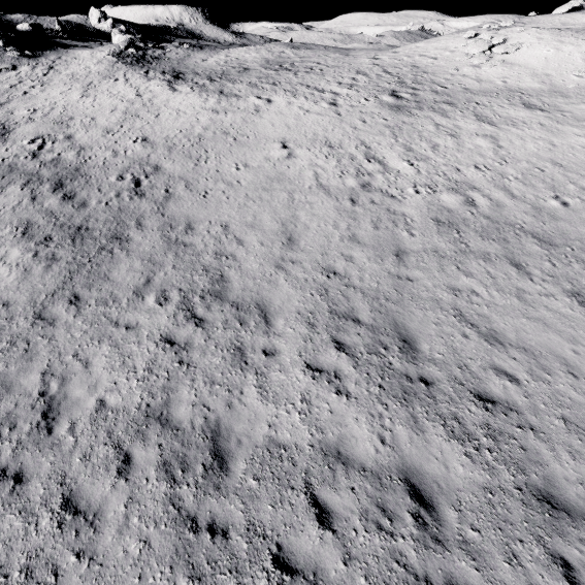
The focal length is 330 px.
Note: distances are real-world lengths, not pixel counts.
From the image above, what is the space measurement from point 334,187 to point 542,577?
47.0ft

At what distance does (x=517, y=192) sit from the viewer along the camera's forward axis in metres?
15.6

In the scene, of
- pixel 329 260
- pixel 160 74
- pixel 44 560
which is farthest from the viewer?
pixel 160 74

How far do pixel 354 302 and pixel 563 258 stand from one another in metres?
8.21

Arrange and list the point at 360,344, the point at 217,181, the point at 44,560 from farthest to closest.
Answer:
the point at 217,181, the point at 360,344, the point at 44,560

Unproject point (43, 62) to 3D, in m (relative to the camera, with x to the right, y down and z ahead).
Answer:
(-24.31, -22.44, 31.36)

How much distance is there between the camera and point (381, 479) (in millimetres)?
6721

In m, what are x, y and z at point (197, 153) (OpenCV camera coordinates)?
(-5.21, -7.58, 17.86)

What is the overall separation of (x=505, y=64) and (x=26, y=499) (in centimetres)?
3619

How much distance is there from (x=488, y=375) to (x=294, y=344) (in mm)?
5060

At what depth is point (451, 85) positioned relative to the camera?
25.1 metres

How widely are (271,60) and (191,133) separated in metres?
21.2

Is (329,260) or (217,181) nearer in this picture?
(329,260)

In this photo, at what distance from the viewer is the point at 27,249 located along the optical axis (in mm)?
11635

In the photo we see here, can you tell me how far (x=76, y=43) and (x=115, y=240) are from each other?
204 feet

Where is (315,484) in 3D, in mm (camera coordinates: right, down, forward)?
(439, 3832, 6570)

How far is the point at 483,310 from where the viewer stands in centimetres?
1057

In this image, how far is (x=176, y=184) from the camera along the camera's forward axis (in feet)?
50.6

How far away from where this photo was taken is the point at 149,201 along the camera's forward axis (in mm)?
14255

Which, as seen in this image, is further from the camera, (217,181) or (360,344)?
(217,181)

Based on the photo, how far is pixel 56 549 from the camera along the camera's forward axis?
5521 millimetres

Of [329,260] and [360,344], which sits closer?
[360,344]

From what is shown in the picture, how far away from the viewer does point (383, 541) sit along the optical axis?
5.91 m
